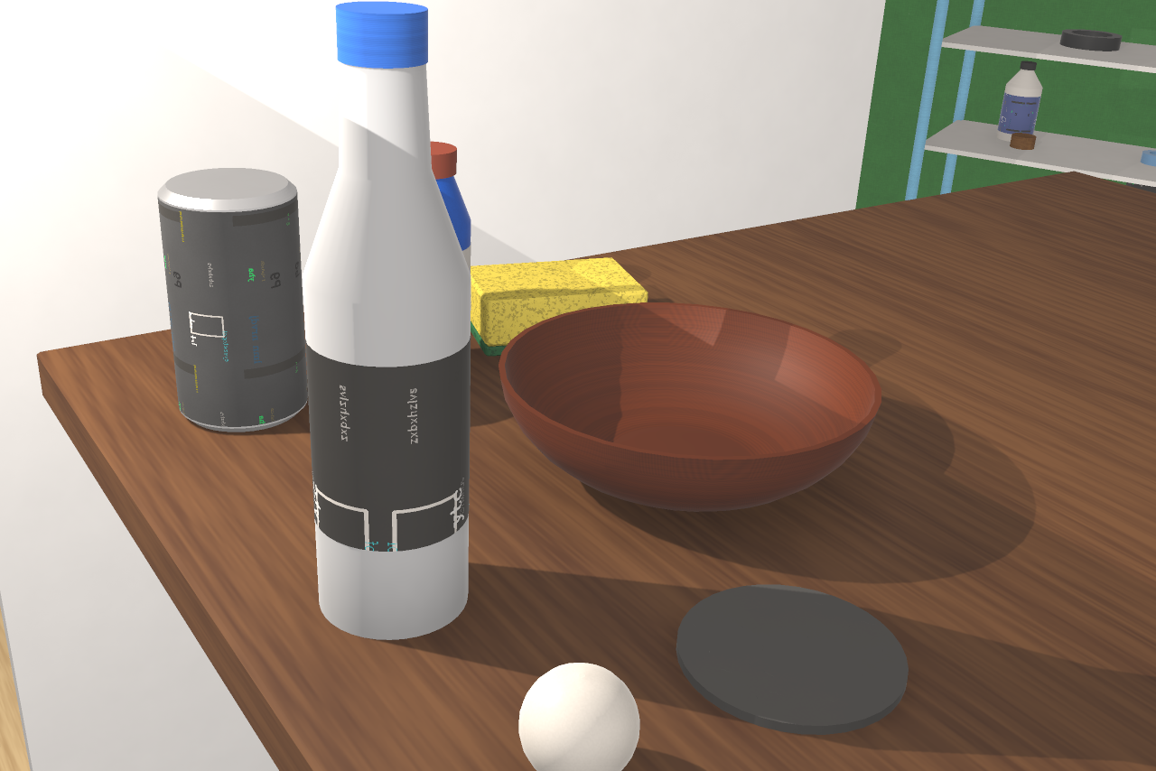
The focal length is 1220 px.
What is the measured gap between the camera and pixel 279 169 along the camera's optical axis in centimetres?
104.4

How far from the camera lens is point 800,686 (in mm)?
448

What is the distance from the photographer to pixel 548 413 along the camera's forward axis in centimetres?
61.5

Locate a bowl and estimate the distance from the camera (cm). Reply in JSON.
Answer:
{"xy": [688, 403], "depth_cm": 65.5}

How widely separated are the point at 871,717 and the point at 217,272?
1.171ft

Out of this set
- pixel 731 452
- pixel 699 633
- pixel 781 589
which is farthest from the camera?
pixel 731 452

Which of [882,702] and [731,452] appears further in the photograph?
[731,452]

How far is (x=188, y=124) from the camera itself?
986 mm

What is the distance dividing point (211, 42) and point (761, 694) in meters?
0.75

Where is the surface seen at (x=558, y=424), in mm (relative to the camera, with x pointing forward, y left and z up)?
(526, 8, -17)

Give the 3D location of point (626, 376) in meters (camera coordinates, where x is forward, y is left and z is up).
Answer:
(0.659, -0.026, 0.005)

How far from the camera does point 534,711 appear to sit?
38.8 centimetres

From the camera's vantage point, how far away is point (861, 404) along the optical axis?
0.59 meters

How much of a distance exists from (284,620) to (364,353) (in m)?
0.13

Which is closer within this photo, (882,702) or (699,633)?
(882,702)

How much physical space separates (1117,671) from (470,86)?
32.08 inches

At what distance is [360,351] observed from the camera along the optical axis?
16.49 inches

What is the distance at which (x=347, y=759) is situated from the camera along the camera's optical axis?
1.339ft

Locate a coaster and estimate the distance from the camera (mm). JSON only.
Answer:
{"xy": [792, 659], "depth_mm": 462}
